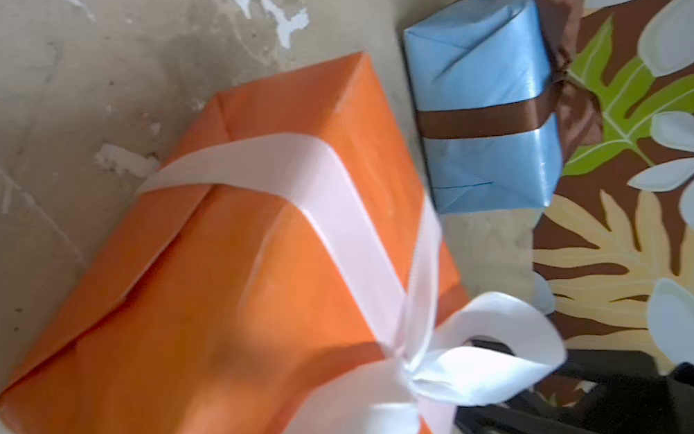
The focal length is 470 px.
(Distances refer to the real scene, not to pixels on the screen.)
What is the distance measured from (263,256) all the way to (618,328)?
2.337ft

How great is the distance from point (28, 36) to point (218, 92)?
0.277 feet

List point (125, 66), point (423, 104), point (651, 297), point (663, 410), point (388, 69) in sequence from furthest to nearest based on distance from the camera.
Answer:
point (651, 297)
point (423, 104)
point (388, 69)
point (663, 410)
point (125, 66)

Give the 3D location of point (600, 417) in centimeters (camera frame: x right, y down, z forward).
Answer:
(11.8, 9.2, 26.4)

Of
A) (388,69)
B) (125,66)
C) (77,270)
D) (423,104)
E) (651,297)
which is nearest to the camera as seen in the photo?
(77,270)

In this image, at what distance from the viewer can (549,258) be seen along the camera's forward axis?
76.0cm

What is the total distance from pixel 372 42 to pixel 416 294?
215 millimetres

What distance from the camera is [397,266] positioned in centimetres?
15.7

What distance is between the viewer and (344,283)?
13.0 centimetres

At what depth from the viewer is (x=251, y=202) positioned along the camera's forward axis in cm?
11.5

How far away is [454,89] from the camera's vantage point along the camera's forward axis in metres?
0.358

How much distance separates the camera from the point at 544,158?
0.369 meters

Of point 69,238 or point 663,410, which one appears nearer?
point 69,238

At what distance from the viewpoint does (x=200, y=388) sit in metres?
0.089

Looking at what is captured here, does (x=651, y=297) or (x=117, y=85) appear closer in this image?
(x=117, y=85)

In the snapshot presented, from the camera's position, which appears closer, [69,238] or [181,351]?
[181,351]

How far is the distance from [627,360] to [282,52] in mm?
219

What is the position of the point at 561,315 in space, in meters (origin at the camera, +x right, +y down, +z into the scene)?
(0.283, 0.130, 0.743)

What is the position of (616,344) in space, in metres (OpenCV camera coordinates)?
(0.333, 0.156, 0.710)

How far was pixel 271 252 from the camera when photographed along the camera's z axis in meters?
0.107

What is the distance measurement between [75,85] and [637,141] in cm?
74.3

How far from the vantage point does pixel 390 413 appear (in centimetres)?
11.4

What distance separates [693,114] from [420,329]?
68.5 cm
